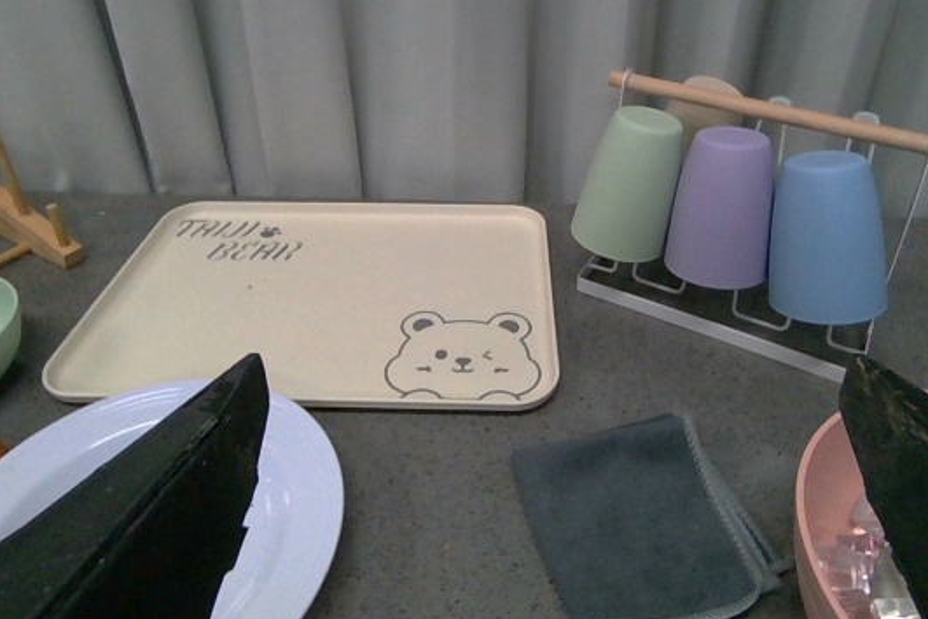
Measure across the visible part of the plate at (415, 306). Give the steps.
Physical span ≈ 39.1 cm
Edges: (94, 302), (552, 308)
Span in pixels = √((552 - 94)² + (308 - 302)²) = 458 px
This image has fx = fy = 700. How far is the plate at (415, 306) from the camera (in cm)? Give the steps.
Distance from the camera = focal length × physical span / span in pixels = 700 × 39.1 / 458 = 59.8 cm
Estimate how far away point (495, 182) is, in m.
0.76
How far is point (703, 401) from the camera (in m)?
0.50
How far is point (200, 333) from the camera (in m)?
0.57
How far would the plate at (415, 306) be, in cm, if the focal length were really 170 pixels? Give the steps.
Distance from the camera = focal length × physical span / span in pixels = 170 × 39.1 / 458 = 14.5 cm
